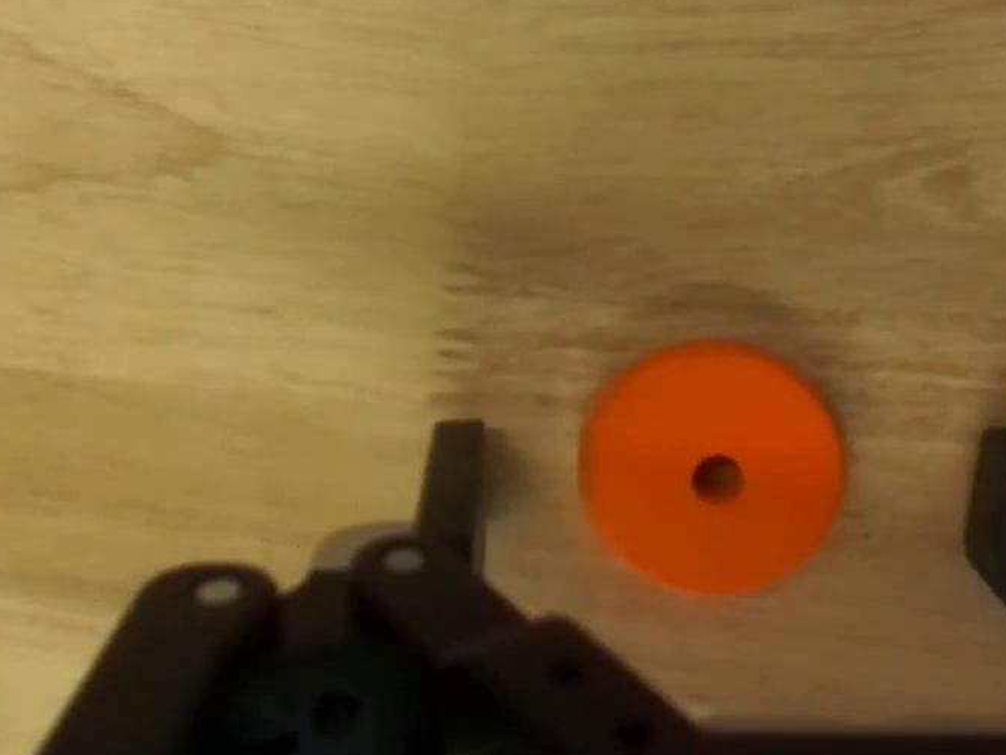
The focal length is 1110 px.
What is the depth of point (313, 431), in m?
0.17
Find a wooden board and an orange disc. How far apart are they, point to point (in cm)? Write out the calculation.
Wooden board: pixel (164, 139), depth ~ 16.1 cm
Orange disc: pixel (708, 453), depth ~ 15.7 cm
Offset in the image plane ~ 9.0 cm
Depth offset = 16.1 - 15.7 = 0.4 cm
Distance = sqrt(offset in the image plane**2 + depth offset**2) = sqrt(9.0**2 + 0.4**2) = 9.0 cm
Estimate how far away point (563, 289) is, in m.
0.16
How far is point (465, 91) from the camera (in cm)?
15.7
